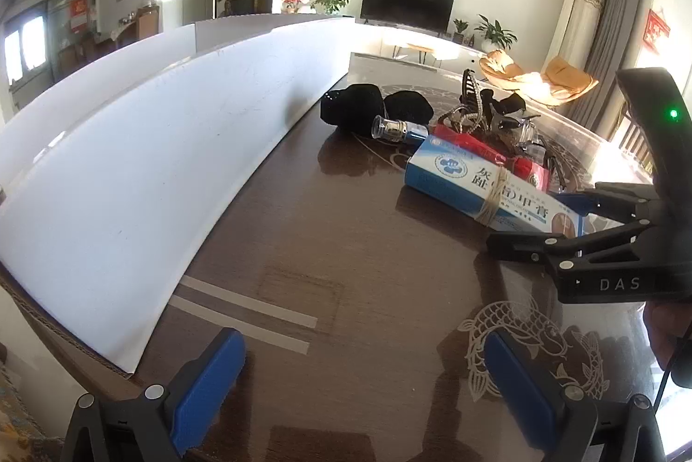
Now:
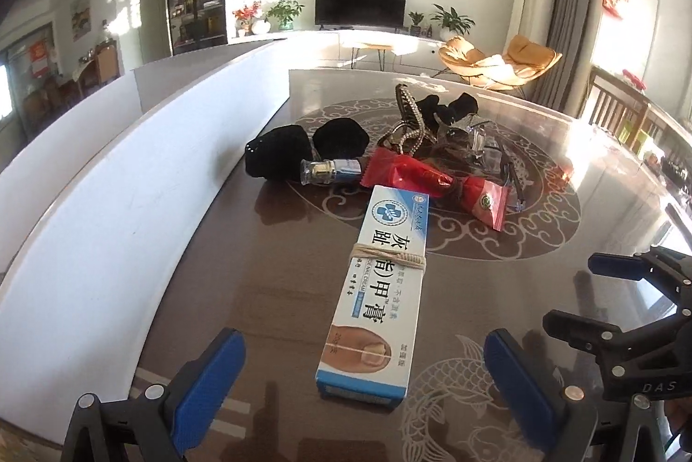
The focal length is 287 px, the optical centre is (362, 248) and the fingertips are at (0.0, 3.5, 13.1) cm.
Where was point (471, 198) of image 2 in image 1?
[521, 176]
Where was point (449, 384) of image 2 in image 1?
[508, 323]
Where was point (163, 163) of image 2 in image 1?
[256, 82]
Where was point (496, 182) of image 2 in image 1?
[541, 166]
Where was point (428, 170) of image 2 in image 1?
[485, 148]
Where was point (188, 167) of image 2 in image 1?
[270, 97]
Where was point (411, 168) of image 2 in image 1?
[470, 143]
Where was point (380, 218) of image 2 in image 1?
[442, 169]
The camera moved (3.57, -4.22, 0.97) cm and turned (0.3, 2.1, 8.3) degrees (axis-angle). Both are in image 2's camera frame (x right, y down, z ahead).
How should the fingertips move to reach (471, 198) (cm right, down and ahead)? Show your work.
In image 1: (521, 176)
Lens distortion: too large to triangulate
Depth by eye ~ 21.8 cm
Right of the camera ~ 8.9 cm
Down from the camera ~ -4.0 cm
Offset = (right, down, depth) - fingertips = (8.9, -4.0, 21.8) - (0.0, 3.5, 13.1) = (8.9, -7.5, 8.7) cm
Between the fingers? no
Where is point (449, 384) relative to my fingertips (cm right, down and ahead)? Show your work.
In image 1: (508, 323)
Lens distortion: too large to triangulate
Depth by eye ~ 13.6 cm
Right of the camera ~ 4.7 cm
Down from the camera ~ 7.3 cm
Offset = (right, down, depth) - fingertips = (4.7, 7.3, 13.6) - (0.0, 3.5, 13.1) = (4.7, 3.8, 0.5) cm
Between the fingers? no
